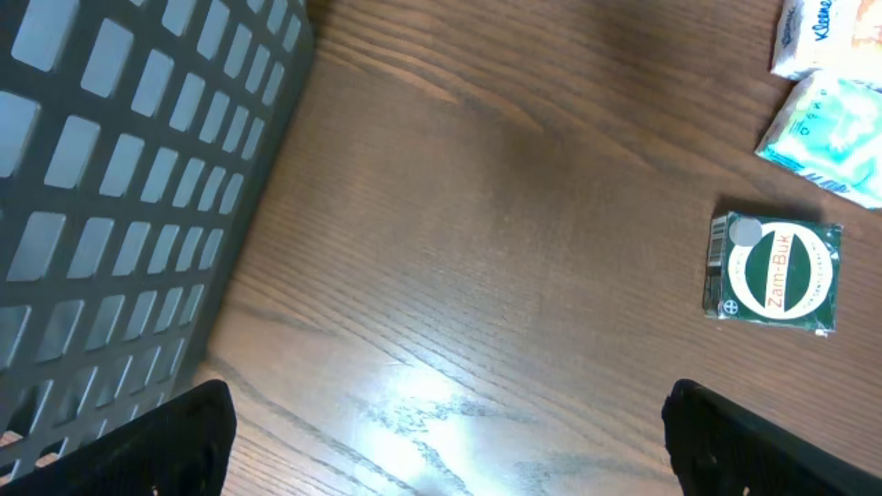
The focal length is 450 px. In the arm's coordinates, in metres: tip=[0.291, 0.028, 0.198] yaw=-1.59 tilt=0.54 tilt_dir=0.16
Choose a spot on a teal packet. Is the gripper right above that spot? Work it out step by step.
Teal packet: pixel (822, 142)
Where the gripper would land: (474, 323)
Error right in the picture ≈ 0.199 m
Error up in the picture ≈ 0.108 m
Picture right, in the arm's axes = (cos(yaw), sin(yaw)) = (cos(-1.59), sin(-1.59)) = (-0.019, -1.000)
Picture up, in the arm's axes = (-sin(yaw), cos(yaw)) = (1.000, -0.019)
Move = error right × picture right + error up × picture up = 0.199 × (-0.019, -1.000) + 0.108 × (1.000, -0.019) = (0.104, -0.201) m
Goal = tip + move = (0.291, 0.028) + (0.104, -0.201) = (0.395, -0.173) m
Length of the move = √(0.104² + (-0.201)²) = 0.226 m
Lined up (within 0.02 m)? 0.226 ≥ 0.02, so no
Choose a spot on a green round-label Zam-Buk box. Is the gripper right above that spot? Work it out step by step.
Green round-label Zam-Buk box: pixel (773, 255)
Where the gripper would land: (474, 323)
Error right in the picture ≈ 0.174 m
Error up in the picture ≈ 0.043 m
Picture right, in the arm's axes = (cos(yaw), sin(yaw)) = (cos(-1.59), sin(-1.59)) = (-0.019, -1.000)
Picture up, in the arm's axes = (-sin(yaw), cos(yaw)) = (1.000, -0.019)
Move = error right × picture right + error up × picture up = 0.174 × (-0.019, -1.000) + 0.043 × (1.000, -0.019) = (0.040, -0.175) m
Goal = tip + move = (0.291, 0.028) + (0.040, -0.175) = (0.331, -0.147) m
Length of the move = √(0.040² + (-0.175)²) = 0.180 m
Lined up (within 0.02 m)? 0.180 ≥ 0.02, so no
